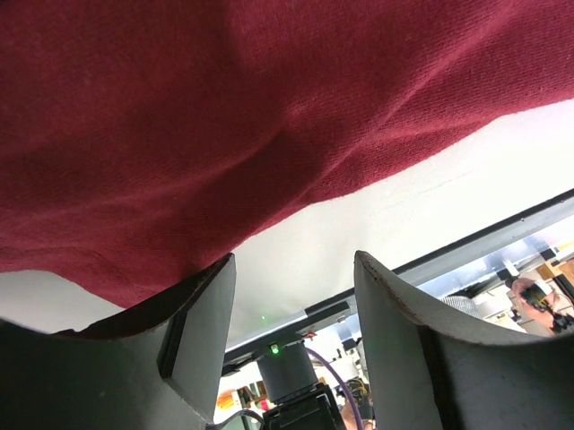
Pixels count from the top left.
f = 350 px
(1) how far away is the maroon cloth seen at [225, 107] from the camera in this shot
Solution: 81 millimeters
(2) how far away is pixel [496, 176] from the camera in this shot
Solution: 225 millimeters
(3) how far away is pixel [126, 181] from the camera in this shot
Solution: 83 millimeters
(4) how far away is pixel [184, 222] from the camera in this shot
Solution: 114 millimeters
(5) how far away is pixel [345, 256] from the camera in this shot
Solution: 251 millimeters
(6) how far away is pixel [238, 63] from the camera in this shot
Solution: 73 millimeters
